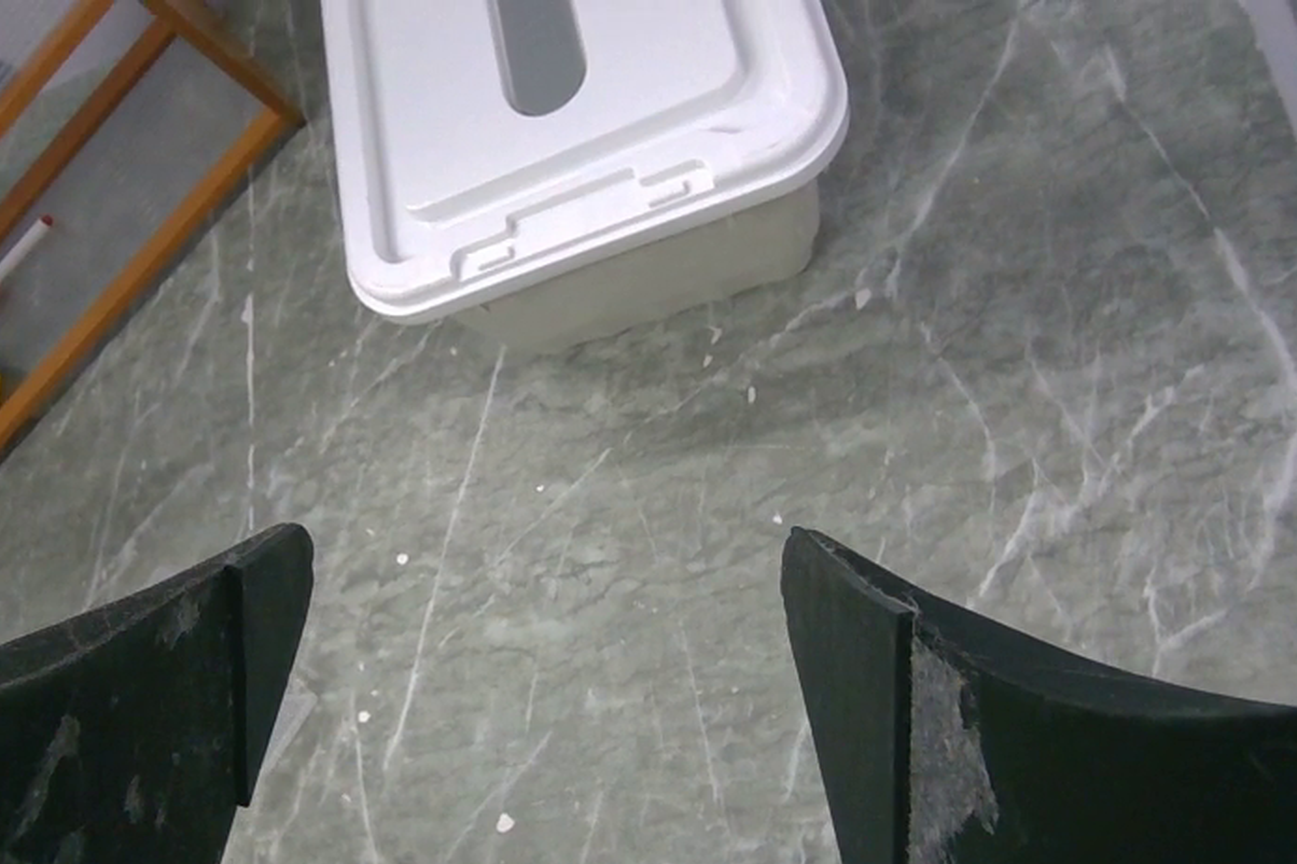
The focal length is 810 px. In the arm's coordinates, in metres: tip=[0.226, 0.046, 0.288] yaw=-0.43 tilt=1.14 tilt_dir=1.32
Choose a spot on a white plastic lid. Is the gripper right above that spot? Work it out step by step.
White plastic lid: pixel (680, 97)
Going straight down, the gripper lands at: (771, 607)
Offset right in the picture ≈ 0.000 m
Offset up in the picture ≈ 0.183 m
Picture right, in the arm's axes = (cos(yaw), sin(yaw)) = (cos(-0.43), sin(-0.43)) = (0.909, -0.417)
Picture up, in the arm's axes = (-sin(yaw), cos(yaw)) = (0.417, 0.909)
Move = offset right * picture right + offset up * picture up = 0.000 * (0.909, -0.417) + 0.183 * (0.417, 0.909) = (0.076, 0.166) m
Goal = tip + move = (0.226, 0.046) + (0.076, 0.166) = (0.302, 0.212) m
Distance to move = sqrt(0.076^2 + 0.166^2) = 0.183 m
Lined up (within 0.02 m)? 0.183 >= 0.02, so no
